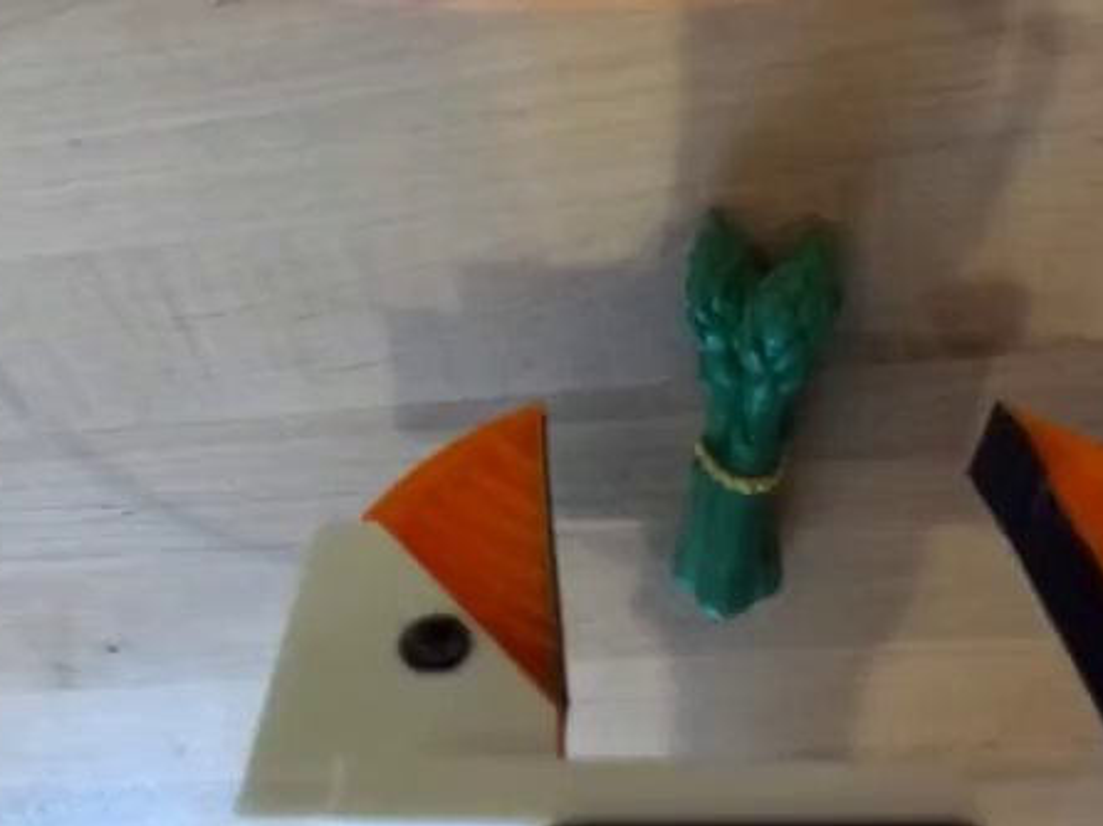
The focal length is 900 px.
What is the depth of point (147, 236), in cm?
20.0
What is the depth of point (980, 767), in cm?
27.0
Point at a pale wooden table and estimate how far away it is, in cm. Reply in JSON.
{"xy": [65, 295], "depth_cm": 20.8}
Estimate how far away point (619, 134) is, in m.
0.18
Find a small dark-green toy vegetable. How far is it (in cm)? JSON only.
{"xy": [753, 414], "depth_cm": 18.7}
